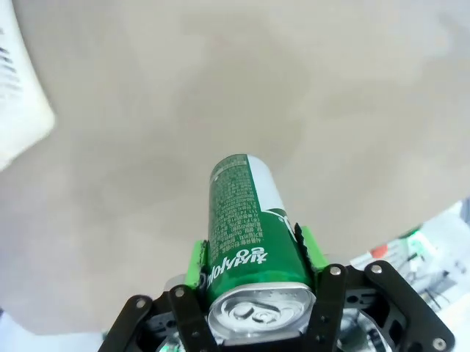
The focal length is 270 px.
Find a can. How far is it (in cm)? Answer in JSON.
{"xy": [260, 295], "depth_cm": 10.4}
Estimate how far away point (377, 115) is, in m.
0.281
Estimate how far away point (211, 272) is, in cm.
11.9
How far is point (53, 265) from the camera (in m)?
0.324
